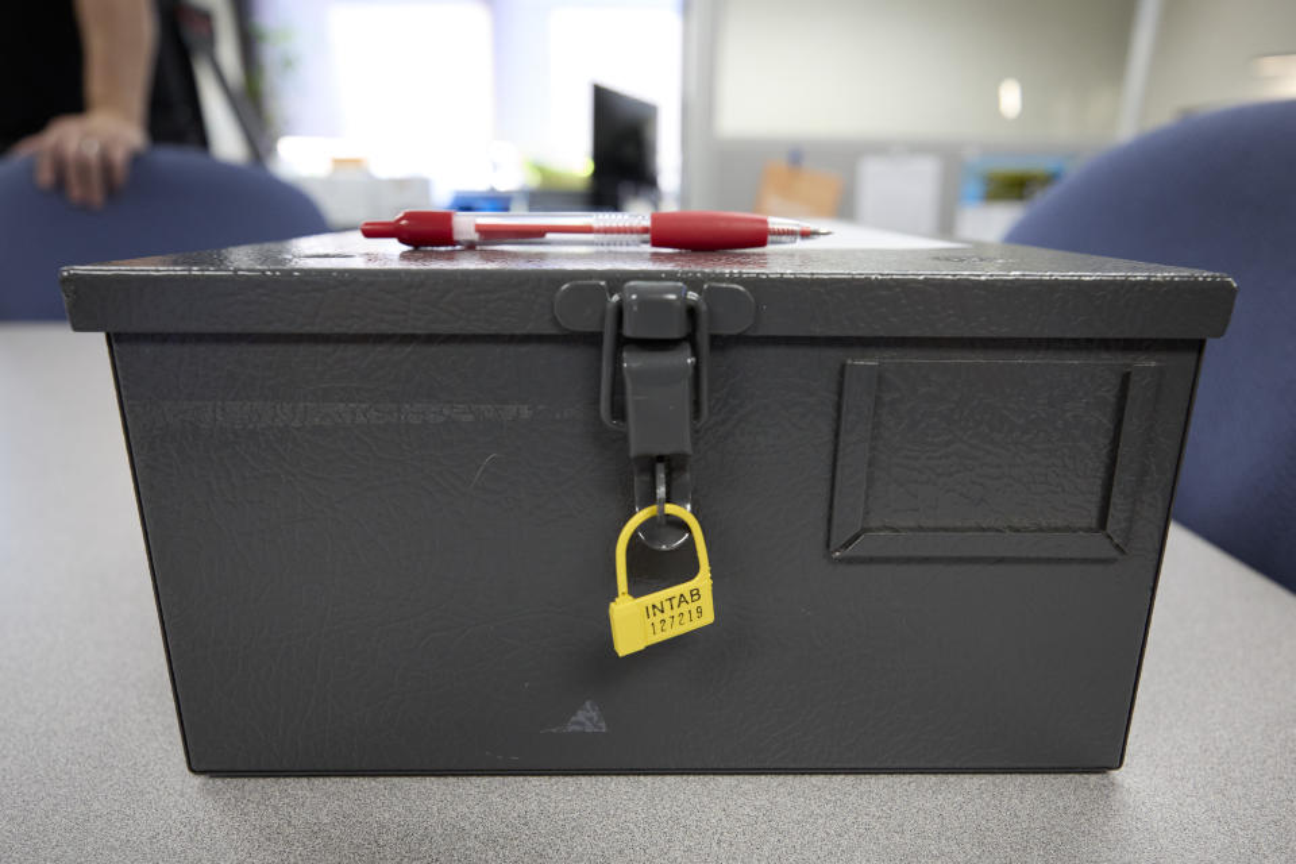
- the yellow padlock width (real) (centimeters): 3
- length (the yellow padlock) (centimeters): 4
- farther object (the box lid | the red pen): red pen
